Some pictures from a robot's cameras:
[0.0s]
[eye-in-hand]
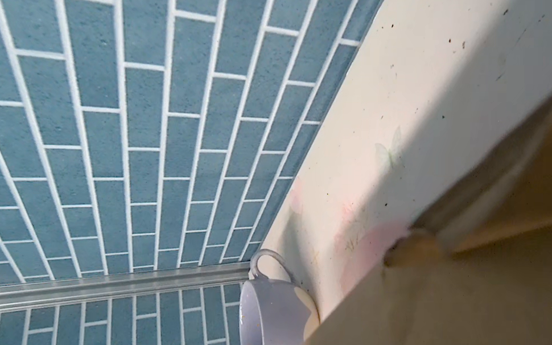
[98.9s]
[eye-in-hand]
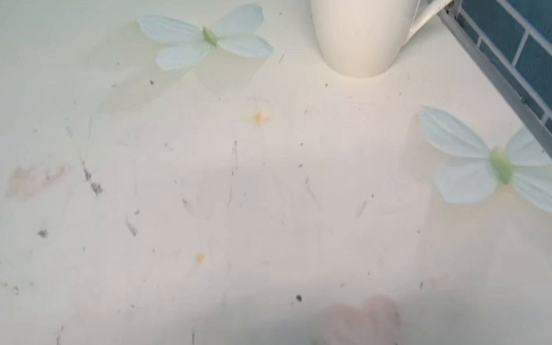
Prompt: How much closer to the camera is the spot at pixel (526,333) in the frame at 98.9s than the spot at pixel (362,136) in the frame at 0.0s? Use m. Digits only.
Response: 0.205

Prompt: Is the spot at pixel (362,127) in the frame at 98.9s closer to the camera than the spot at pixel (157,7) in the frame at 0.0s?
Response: yes

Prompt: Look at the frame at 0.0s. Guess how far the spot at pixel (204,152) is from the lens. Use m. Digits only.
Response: 0.529

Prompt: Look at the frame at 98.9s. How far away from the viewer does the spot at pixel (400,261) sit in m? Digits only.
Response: 0.196

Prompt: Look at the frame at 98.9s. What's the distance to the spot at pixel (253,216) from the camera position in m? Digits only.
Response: 0.219

